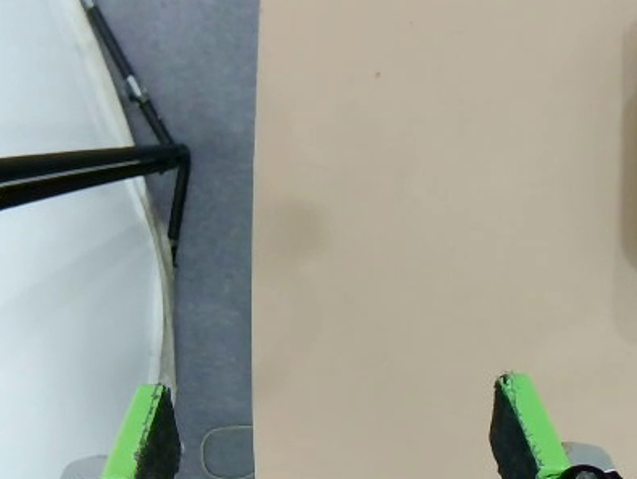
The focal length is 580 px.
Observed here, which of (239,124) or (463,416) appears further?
(239,124)

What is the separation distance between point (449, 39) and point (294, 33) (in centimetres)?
9.9

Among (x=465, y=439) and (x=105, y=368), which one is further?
(x=105, y=368)

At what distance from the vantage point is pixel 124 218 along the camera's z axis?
1158mm

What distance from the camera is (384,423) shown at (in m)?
0.41

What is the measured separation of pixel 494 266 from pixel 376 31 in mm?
174

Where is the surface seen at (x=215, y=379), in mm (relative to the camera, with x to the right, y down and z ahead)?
(-245, 328, 1336)

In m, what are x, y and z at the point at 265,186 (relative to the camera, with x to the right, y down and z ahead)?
(-0.034, -0.034, 0.374)

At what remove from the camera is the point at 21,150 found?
33.96 inches

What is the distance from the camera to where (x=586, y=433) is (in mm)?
407

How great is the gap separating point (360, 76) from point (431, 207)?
96mm

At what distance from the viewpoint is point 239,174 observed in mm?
1227

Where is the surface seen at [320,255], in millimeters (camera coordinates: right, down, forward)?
(1, 11, 384)

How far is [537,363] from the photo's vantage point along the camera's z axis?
39.5 cm

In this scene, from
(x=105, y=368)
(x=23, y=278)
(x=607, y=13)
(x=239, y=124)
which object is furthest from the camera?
(x=239, y=124)

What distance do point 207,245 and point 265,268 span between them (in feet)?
2.97

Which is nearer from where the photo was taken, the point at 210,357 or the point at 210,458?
the point at 210,357

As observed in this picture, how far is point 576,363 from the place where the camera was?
39.5 cm

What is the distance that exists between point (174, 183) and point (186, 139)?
9.6 centimetres

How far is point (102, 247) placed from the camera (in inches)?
41.14

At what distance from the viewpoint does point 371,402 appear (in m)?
0.41

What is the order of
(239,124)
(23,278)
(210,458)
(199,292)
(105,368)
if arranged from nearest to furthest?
(23,278) < (105,368) < (239,124) < (199,292) < (210,458)

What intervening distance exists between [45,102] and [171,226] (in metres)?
0.39
